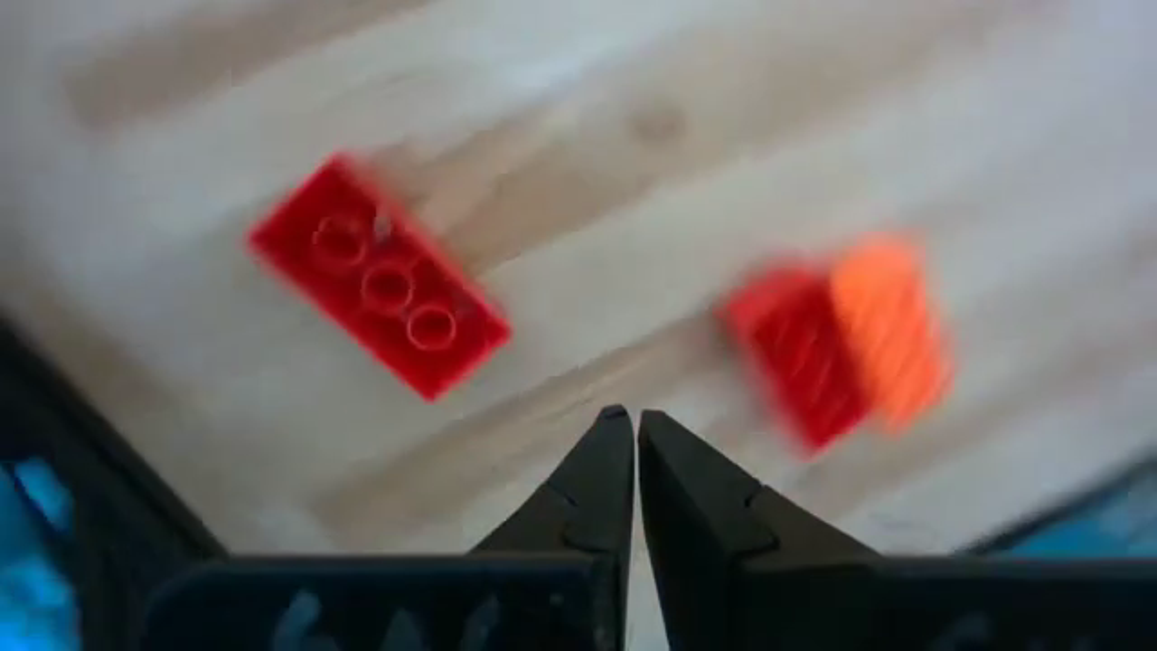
The width across the red block works out to 1.2 inches.
Along its longest axis, the red block measures 2.6 inches.
